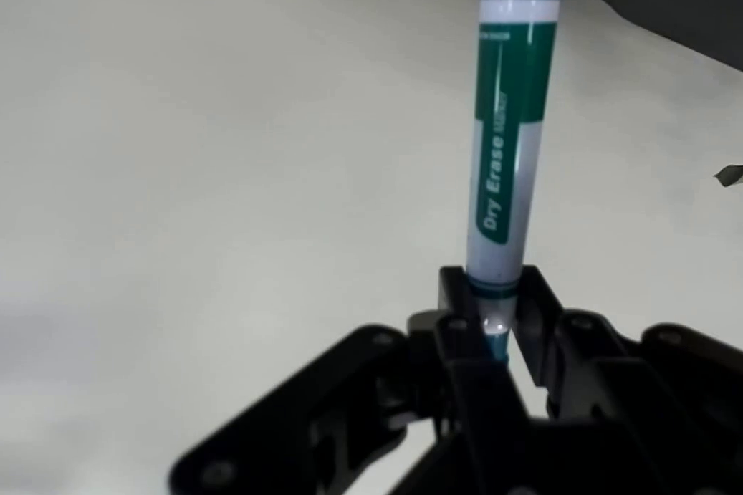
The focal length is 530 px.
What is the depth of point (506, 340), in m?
0.163
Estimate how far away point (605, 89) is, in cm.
55.5
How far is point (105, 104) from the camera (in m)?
0.420
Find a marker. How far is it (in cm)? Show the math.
Location: (507, 147)
Edges: (472, 153), (536, 162)
Apparent size = sqrt((536 - 472)^2 + (162 - 153)^2) = 65 px
Physical size ≈ 1.7 cm
Distance = focal length * physical size / apparent size = 530 * 1.7 / 65 = 13.9 cm
